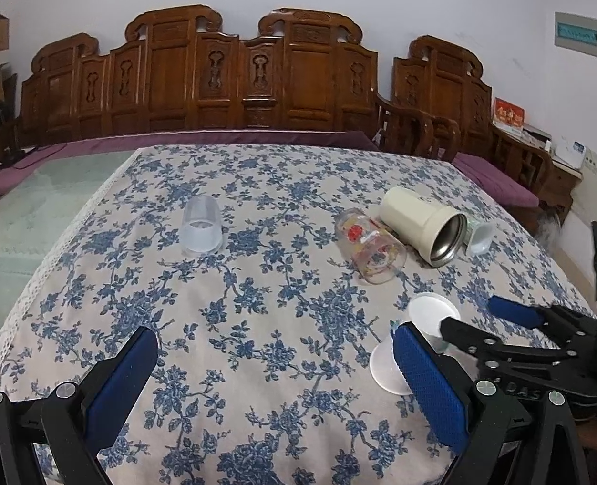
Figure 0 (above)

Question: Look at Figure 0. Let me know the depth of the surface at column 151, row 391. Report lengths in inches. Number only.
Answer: 9

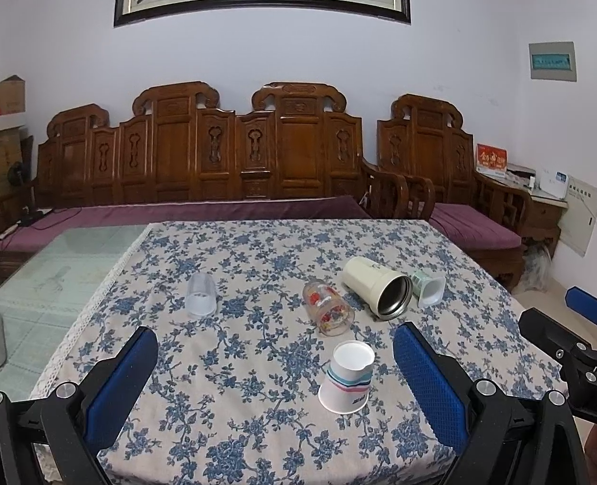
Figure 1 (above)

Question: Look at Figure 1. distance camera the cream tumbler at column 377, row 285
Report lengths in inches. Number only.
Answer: 20

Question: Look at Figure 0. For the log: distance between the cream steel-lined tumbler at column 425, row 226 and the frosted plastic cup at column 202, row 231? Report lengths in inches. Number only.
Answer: 12

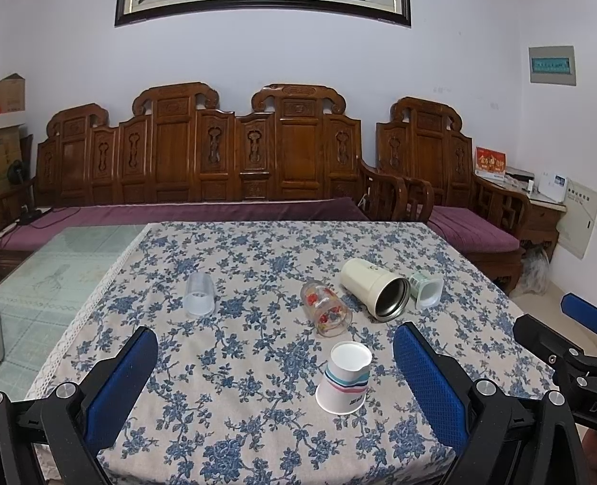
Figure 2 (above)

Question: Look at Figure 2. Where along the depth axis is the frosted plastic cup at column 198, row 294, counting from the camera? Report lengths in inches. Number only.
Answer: 19

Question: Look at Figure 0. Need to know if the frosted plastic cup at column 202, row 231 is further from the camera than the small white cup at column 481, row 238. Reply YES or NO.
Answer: NO

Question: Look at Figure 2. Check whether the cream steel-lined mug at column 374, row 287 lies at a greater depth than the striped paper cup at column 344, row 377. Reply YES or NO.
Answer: YES

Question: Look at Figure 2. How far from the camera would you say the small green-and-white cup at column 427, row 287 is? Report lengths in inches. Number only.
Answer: 22

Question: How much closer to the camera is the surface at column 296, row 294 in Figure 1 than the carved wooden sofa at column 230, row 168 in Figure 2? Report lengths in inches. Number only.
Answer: 37

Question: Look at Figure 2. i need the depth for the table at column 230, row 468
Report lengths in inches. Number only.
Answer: 10

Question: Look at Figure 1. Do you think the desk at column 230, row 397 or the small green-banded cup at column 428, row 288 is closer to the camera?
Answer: desk

